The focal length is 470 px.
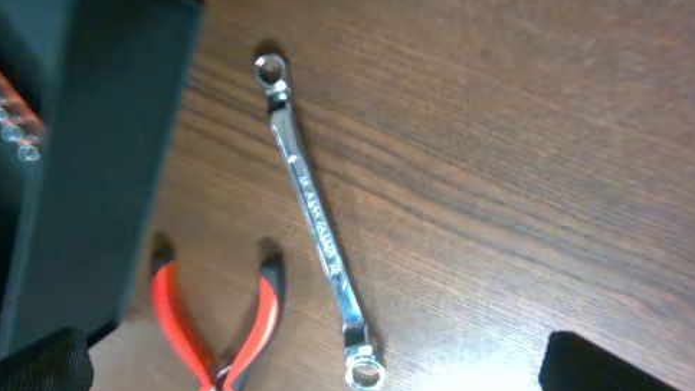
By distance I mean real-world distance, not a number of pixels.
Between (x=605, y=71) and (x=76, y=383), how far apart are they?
21.1cm

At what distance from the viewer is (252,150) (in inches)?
8.84

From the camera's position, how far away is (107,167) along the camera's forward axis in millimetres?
189

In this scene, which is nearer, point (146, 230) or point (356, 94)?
point (356, 94)

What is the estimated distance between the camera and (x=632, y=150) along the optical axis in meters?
0.20

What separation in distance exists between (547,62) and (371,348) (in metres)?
0.15

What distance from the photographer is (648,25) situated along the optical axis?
0.19m

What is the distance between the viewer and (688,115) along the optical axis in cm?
19.5

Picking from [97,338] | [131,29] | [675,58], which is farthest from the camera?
[97,338]

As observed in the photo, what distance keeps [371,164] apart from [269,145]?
0.05 meters

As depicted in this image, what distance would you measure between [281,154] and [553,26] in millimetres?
130

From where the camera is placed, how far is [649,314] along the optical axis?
213 mm

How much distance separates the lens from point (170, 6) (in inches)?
7.36

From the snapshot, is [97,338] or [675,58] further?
[97,338]

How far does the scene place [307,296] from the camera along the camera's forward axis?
23.5 cm

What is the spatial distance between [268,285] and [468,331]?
0.320 feet

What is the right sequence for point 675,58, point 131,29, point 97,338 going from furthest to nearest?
point 97,338 → point 675,58 → point 131,29

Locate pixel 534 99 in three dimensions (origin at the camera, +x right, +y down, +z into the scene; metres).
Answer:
(0.079, -0.041, 0.202)

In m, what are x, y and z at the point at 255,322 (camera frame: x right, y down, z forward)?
(-0.046, 0.063, 0.230)

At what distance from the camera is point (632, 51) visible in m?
0.19

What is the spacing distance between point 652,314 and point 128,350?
0.26 metres

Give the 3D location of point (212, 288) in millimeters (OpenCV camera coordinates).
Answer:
(-71, 49, 243)

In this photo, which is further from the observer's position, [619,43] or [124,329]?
[124,329]
